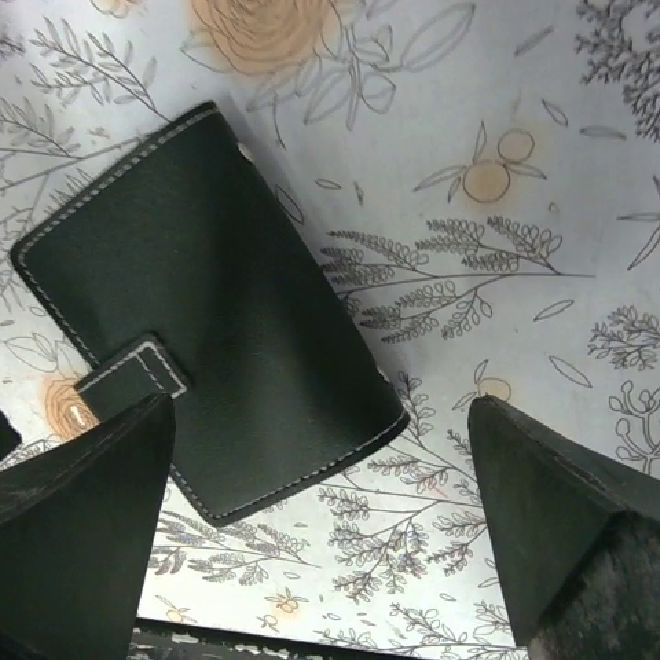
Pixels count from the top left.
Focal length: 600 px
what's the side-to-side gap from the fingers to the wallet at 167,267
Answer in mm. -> left by 42
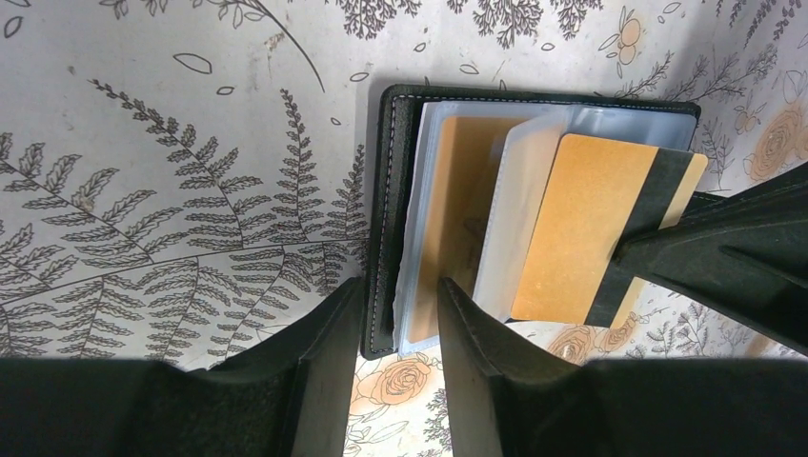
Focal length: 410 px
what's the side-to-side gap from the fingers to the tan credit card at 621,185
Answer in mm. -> right by 84
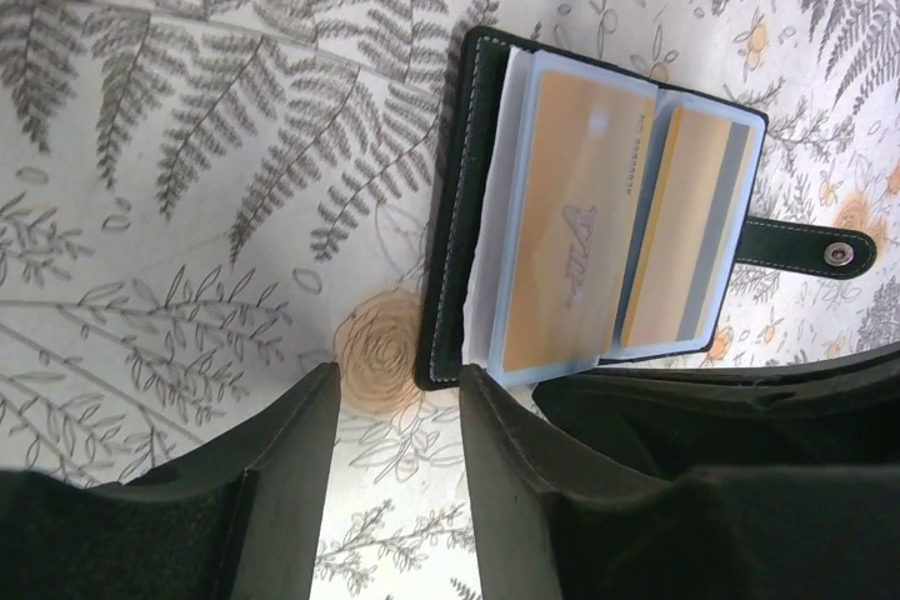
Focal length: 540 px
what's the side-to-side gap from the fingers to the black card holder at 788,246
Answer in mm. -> right by 170
